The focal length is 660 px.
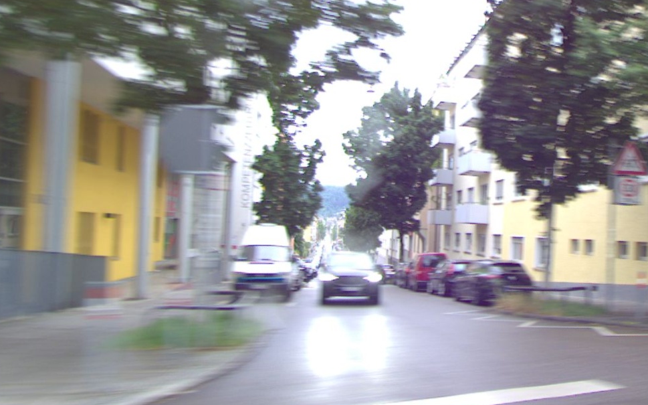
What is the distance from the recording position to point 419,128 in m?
45.1

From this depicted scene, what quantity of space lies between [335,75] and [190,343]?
6.58 m

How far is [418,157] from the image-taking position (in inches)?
1749

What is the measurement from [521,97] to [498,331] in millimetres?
6791

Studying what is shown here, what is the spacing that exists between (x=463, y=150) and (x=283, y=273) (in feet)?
64.3

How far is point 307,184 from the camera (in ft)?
125

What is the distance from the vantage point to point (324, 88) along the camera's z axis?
12.7m

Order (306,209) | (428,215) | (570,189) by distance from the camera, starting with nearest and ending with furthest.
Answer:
(570,189)
(306,209)
(428,215)

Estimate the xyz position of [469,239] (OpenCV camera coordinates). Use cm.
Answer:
(919, 227, 4103)

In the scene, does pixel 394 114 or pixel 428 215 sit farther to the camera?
pixel 428 215

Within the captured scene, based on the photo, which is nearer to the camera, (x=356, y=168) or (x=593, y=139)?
(x=593, y=139)

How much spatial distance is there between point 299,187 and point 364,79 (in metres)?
23.4

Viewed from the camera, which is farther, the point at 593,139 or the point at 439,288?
the point at 439,288

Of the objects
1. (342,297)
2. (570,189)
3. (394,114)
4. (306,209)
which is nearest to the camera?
(570,189)

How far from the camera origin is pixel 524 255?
28331 millimetres

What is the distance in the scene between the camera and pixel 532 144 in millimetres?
14841

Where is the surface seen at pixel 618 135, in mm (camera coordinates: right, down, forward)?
(7329, -1639, 15488)

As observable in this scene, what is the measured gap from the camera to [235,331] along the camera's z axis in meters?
10.2

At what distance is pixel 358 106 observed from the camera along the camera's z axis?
4703 centimetres

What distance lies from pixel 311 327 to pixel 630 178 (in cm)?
762

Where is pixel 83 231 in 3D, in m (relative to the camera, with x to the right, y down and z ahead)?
(-7.83, 0.97, 24.07)

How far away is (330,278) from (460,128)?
2770 cm

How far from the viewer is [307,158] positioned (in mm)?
36584
